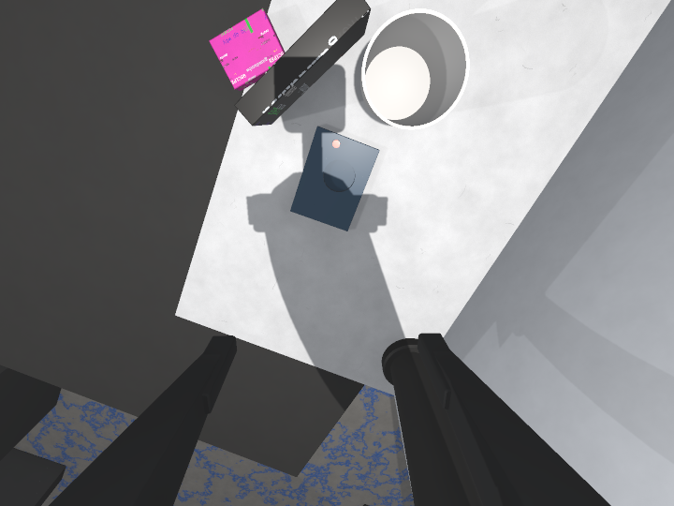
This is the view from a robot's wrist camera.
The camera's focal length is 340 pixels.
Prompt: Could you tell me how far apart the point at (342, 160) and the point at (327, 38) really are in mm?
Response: 155 mm

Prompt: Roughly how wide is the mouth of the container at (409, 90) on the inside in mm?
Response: 90 mm

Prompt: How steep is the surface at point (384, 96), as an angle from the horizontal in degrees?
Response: 0°

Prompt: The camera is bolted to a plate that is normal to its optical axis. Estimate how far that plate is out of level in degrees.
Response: 22°

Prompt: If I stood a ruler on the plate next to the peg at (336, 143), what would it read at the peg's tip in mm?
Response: 8 mm

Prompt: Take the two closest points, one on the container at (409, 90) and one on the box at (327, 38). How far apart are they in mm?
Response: 18 mm

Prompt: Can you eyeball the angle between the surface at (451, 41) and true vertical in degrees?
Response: 1°

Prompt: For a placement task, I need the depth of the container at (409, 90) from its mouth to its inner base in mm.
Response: 110 mm

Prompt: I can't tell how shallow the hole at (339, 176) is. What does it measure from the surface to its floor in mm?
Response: 7 mm

